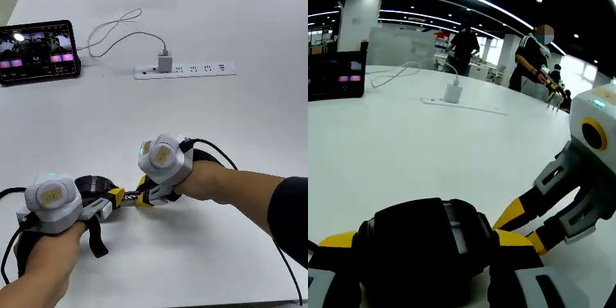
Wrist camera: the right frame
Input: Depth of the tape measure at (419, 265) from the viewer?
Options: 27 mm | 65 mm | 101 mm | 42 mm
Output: 65 mm
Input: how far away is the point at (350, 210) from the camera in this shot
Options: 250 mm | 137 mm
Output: 137 mm
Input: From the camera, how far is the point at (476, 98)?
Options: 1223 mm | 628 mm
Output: 628 mm
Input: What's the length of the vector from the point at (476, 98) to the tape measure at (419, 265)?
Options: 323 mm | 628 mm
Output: 628 mm
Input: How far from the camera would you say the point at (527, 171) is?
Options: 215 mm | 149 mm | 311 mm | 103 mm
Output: 311 mm
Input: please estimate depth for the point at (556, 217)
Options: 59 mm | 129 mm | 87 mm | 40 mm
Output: 129 mm
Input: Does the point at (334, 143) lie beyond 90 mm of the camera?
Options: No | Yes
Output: Yes
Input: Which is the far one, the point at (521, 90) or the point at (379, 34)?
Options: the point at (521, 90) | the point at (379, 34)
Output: the point at (521, 90)
